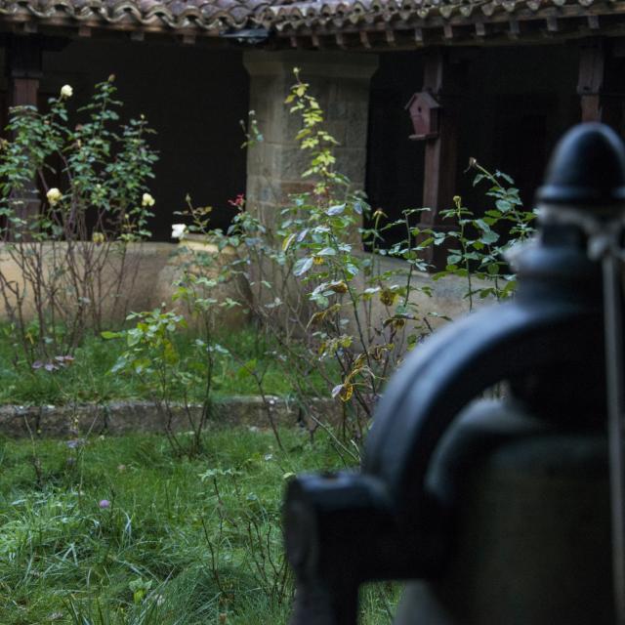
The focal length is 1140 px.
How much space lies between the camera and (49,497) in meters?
4.89

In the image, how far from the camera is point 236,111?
40.1ft

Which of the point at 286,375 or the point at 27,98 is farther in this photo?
the point at 27,98

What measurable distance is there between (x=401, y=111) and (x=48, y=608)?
29.9ft

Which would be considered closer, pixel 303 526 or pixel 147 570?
pixel 303 526

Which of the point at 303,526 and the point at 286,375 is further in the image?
the point at 286,375

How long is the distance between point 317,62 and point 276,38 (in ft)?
1.25

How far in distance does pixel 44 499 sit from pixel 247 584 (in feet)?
4.27

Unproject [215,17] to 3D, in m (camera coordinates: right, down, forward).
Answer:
(-0.74, -2.25, 8.71)

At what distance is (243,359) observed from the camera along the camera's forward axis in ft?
24.6

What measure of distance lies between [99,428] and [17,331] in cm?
143

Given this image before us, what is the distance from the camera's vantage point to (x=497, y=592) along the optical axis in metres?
0.89

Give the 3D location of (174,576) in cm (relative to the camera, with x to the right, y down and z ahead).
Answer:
(-50, 95, 412)

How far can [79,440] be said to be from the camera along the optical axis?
205 inches

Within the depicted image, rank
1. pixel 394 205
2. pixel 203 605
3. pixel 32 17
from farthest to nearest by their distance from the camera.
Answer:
pixel 394 205 > pixel 32 17 > pixel 203 605

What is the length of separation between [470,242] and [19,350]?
13.3 feet

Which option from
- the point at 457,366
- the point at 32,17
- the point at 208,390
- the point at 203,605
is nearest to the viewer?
the point at 457,366

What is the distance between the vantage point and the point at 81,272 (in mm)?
8375

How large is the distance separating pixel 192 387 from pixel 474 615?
5.80 m

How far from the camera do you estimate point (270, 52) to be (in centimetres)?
910

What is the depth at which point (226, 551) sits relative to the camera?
4.20 meters

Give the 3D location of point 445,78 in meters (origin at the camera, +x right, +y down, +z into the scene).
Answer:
(0.92, -1.61, 7.87)

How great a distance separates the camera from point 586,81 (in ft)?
21.8
